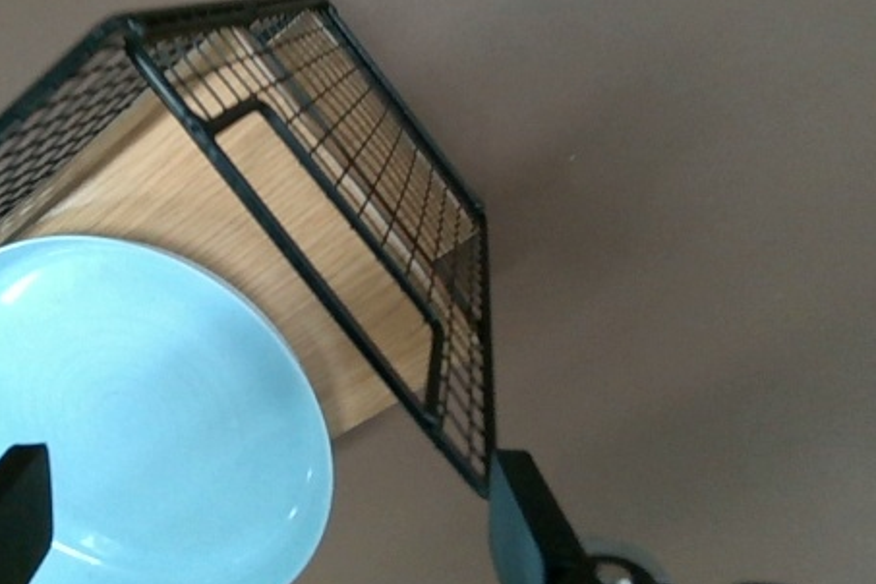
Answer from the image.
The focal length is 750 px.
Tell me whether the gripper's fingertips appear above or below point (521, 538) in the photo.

Above.

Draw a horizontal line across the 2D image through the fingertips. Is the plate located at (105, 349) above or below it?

Above.

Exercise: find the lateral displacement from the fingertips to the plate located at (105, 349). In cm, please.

Left 7.6 cm.

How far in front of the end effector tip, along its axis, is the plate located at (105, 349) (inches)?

~5.2 in.

